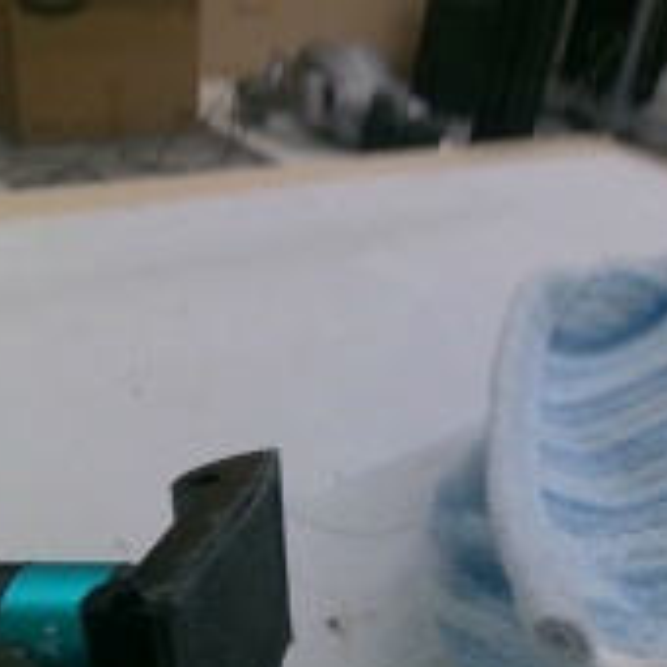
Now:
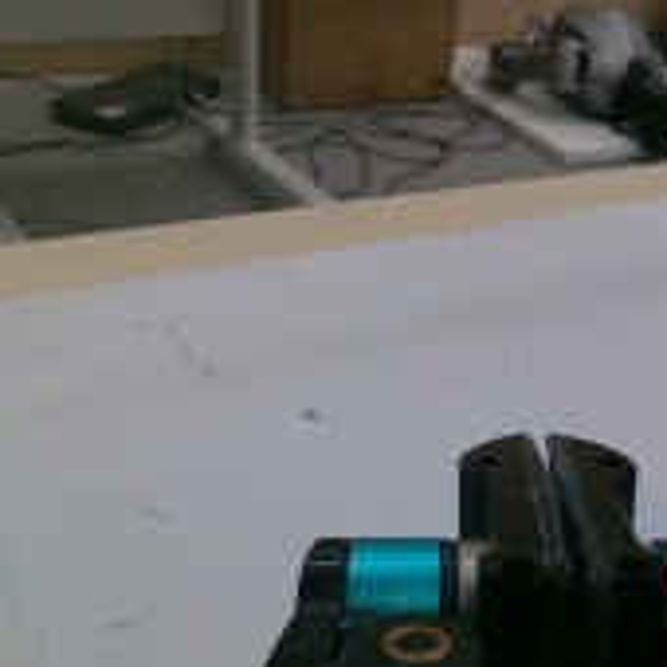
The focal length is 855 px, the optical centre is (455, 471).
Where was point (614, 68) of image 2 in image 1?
[359, 100]
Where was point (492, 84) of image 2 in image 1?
[241, 117]
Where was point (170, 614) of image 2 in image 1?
out of view
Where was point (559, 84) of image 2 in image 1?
[307, 115]
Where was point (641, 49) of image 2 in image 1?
[384, 82]
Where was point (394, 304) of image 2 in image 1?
[47, 267]
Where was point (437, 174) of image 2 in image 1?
hidden
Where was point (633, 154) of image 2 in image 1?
hidden
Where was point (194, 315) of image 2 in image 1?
out of view
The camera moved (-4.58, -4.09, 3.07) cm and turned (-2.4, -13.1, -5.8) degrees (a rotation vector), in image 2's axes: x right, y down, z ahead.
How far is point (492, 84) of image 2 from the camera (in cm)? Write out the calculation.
Same point in image 1: (241, 117)
Lens distortion: small
With the camera's turn undone = (241, 117) rotated by (2.4, 13.1, 5.8) degrees = (476, 74)
Shift in x = 476 - 492 = -16 px
Pixels from centre = 476 - 455 = 21 px
Depth = (focal length × move right - pixels from centre × move ahead) / shift = (855 × (-4.58) - 21 × 3.07) / (-16) = (-3915.9 - 64.47) / (-16) = -3980.37 / (-16) = 248.8 cm
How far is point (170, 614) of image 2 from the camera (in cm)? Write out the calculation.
Same point in image 1: out of view, so can't triangulate
Estimated depth ≈ 19.3 cm
